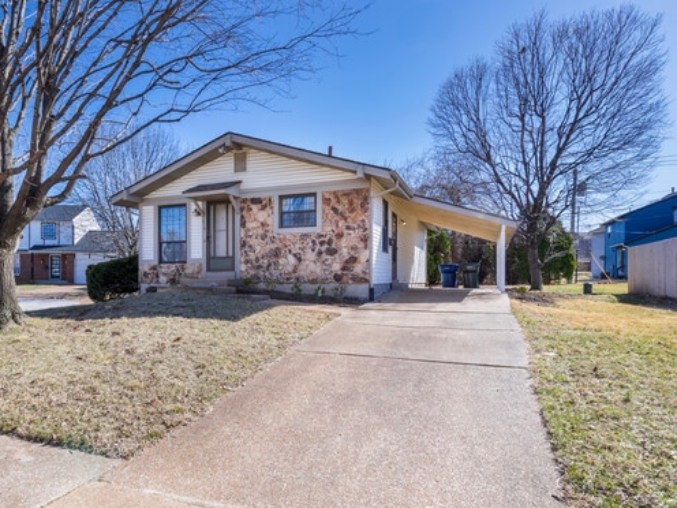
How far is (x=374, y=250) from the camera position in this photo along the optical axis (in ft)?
35.6

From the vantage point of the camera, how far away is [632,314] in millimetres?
10222

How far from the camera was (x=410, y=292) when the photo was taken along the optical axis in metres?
12.3

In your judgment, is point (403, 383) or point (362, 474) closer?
point (362, 474)

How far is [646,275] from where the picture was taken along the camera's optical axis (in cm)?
1709

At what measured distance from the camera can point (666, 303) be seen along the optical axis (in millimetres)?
13697

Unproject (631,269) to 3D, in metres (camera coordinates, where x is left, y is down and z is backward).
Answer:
(-12.61, 0.65, -18.84)

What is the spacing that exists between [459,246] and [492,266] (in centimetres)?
203

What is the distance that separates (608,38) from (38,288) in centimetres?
3168

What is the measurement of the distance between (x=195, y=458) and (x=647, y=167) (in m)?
19.8

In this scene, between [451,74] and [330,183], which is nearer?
[330,183]

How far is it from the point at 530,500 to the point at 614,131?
714 inches

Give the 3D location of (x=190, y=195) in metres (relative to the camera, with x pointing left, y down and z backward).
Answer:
(4.14, -1.62, -11.38)

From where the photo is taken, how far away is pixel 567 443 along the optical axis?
10.3ft

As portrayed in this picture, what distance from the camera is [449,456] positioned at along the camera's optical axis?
3.06 metres

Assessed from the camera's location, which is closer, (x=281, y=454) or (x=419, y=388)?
(x=281, y=454)

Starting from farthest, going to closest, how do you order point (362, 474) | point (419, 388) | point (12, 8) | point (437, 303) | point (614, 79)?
point (614, 79)
point (437, 303)
point (12, 8)
point (419, 388)
point (362, 474)

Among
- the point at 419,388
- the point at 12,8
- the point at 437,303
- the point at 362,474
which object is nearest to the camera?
the point at 362,474

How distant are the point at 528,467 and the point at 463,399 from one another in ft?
3.76

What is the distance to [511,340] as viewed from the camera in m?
6.15

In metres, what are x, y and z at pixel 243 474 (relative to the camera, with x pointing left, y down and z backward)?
(0.64, 1.48, -2.84)

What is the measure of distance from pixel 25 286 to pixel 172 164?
24004 millimetres

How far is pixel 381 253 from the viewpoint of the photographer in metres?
11.7
